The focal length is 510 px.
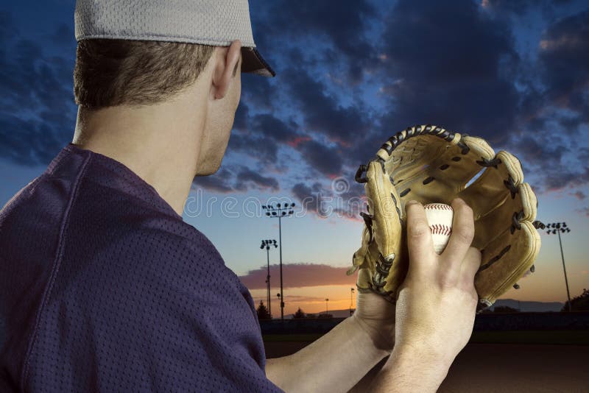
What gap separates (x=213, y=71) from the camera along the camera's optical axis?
1287 millimetres

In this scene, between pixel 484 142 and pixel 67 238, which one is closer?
pixel 67 238

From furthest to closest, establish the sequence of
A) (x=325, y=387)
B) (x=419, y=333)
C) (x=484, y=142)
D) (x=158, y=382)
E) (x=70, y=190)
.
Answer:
(x=484, y=142) → (x=325, y=387) → (x=419, y=333) → (x=70, y=190) → (x=158, y=382)

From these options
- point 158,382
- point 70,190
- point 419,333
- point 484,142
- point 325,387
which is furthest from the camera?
point 484,142

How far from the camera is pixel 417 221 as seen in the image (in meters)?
2.01

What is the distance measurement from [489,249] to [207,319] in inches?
70.0

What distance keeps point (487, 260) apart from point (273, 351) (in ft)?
46.8

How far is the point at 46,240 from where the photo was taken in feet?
3.14

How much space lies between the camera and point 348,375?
2.15 metres

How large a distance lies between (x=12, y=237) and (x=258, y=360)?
0.55m

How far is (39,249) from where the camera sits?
0.95 metres

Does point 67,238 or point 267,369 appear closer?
point 67,238

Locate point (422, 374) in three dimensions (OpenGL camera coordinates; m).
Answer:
(0.38, -0.53, -1.51)

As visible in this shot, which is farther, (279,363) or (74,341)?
(279,363)

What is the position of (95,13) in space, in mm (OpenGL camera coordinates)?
(-484, 444, -1231)

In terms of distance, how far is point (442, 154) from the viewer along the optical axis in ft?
8.80

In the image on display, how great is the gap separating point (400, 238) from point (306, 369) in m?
0.68

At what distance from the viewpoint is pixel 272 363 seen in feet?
7.17

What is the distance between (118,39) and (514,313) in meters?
23.3

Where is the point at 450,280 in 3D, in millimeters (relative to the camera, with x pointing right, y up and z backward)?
(551, -297, -1786)

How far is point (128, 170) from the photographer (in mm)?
1066

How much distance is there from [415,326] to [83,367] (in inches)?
43.3

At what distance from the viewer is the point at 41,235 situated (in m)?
0.97
